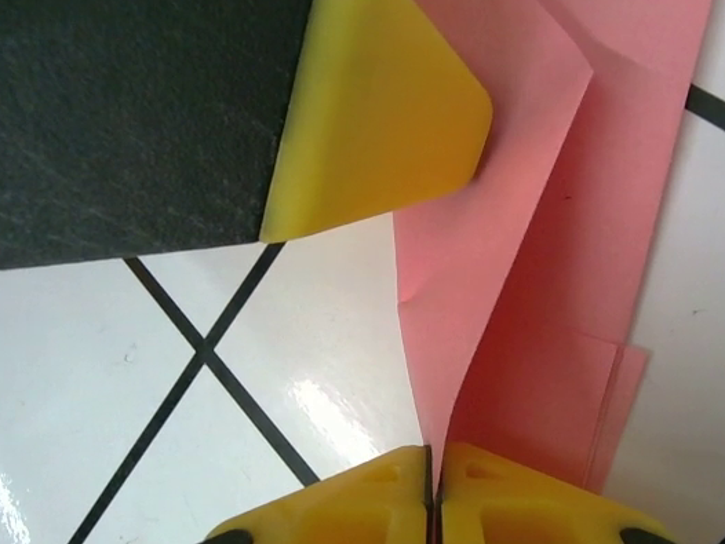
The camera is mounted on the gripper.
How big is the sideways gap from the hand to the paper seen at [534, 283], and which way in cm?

right 1.7 cm

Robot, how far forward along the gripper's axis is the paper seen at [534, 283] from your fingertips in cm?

approximately 1.7 cm

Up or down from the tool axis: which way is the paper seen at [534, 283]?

up

